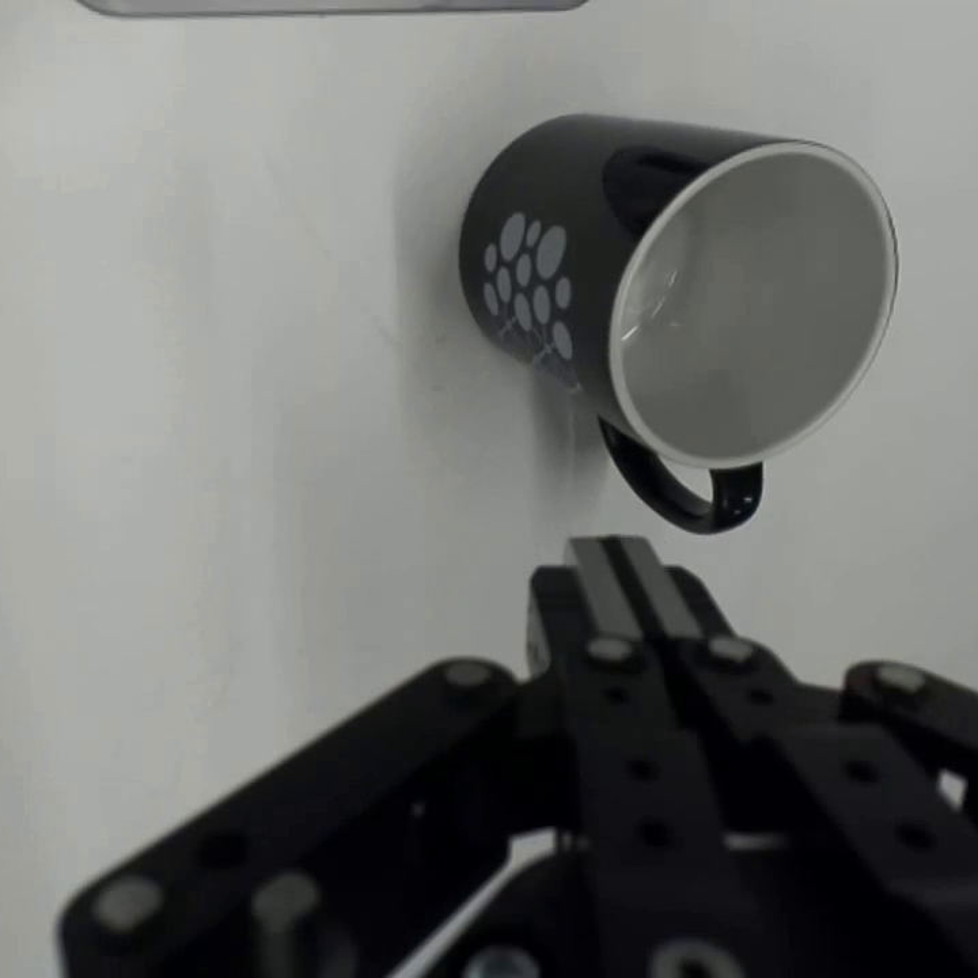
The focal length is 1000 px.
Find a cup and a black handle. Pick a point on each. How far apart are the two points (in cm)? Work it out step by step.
Cup: pixel (675, 260), depth ≈ 32.7 cm
Black handle: pixel (700, 514), depth ≈ 30.4 cm
Gap across the image ≈ 8.3 cm
Depth gap = 32.7 - 30.4 = 2.3 cm
Distance = sqrt(gap across the image^2 + depth gap^2) = sqrt(8.3^2 + 2.3^2) = 8.6 cm
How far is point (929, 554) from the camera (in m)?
0.442
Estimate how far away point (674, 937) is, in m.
0.074
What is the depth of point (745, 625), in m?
0.421
